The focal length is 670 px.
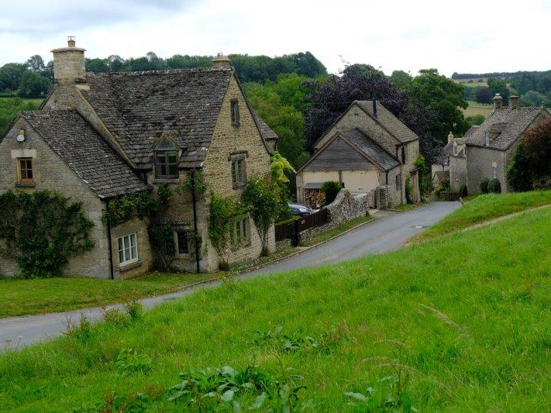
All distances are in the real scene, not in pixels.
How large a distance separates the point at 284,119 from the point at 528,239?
1947 inches

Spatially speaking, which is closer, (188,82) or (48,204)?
(48,204)

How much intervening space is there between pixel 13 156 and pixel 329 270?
16491 mm

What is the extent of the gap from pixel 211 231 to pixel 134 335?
17.0 m

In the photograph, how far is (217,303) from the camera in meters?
16.0

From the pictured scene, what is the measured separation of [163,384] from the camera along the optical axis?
9970 millimetres

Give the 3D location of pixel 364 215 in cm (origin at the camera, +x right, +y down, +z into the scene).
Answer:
(647, 62, 4885)

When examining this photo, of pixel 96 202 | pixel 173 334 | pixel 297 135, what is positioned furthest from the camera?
pixel 297 135

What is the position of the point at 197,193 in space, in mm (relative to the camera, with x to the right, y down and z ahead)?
(-3514, -592, 30301)

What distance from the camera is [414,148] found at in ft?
205

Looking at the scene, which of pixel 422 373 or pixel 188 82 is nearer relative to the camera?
pixel 422 373

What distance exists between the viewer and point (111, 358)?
1251 centimetres

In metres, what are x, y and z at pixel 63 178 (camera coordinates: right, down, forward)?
(-8.63, -1.14, 27.59)

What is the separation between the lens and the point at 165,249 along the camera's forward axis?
31.1 meters

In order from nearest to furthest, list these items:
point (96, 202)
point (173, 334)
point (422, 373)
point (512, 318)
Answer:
point (422, 373) < point (512, 318) < point (173, 334) < point (96, 202)

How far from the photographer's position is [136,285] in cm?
2605

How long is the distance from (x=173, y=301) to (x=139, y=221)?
40.6ft

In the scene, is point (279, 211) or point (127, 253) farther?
point (279, 211)

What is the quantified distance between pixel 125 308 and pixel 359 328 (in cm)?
622

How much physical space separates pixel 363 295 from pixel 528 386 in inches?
250

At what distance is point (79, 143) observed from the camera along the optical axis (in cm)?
2929

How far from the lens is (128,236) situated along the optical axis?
29236mm

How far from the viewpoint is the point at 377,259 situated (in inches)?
765
